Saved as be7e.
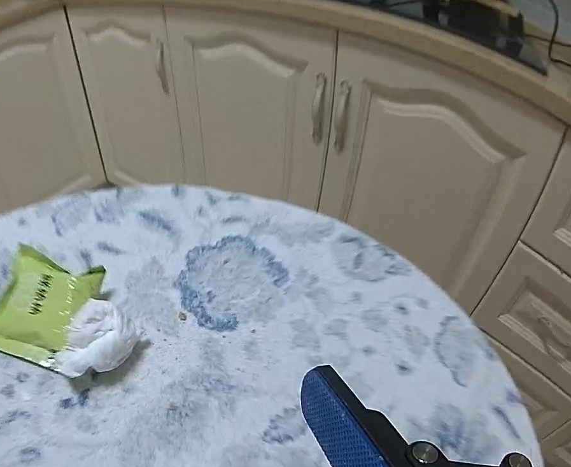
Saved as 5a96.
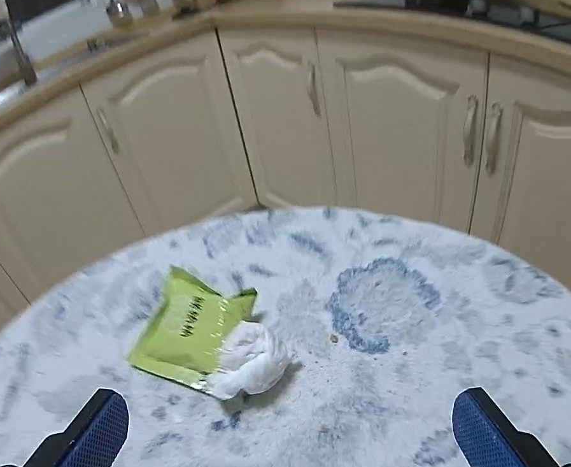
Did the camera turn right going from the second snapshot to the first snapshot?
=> yes
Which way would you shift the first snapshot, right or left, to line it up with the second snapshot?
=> right
